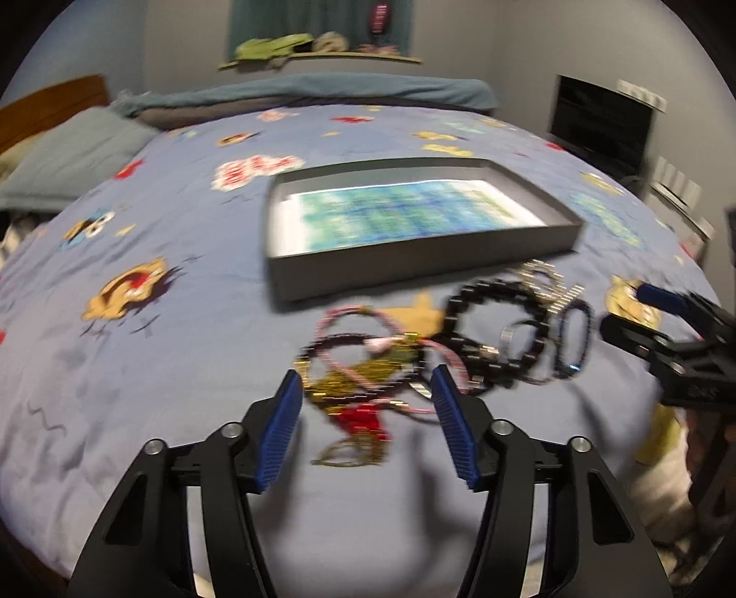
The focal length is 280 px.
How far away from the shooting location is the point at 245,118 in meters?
0.76

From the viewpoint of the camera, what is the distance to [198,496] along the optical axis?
3.97 inches

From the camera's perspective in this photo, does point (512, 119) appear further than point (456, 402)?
Yes

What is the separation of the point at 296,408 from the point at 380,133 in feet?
2.12

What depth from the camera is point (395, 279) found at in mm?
199

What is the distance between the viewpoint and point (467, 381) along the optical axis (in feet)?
0.53

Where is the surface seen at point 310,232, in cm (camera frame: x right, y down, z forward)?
(-5.3, -6.6, 25.2)

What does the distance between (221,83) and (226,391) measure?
244.9 cm

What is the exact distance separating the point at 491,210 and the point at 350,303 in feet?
0.71

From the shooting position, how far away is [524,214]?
11.45 inches

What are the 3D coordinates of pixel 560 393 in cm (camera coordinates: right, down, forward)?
(13.1, 6.1, 15.4)

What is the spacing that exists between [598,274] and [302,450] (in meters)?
0.30

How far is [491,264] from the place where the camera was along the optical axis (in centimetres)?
21.6

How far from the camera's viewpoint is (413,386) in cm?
15.9

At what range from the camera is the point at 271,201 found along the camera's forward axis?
254 millimetres

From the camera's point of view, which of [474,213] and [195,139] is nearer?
[474,213]

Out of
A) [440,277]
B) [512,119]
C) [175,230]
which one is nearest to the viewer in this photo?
[440,277]

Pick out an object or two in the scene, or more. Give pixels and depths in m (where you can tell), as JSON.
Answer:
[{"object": "red bead charm", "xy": [364, 421], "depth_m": 0.135}, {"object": "little gold fan-shaped hair clip", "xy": [352, 453], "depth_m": 0.131}, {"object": "gold chain", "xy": [364, 377]}]
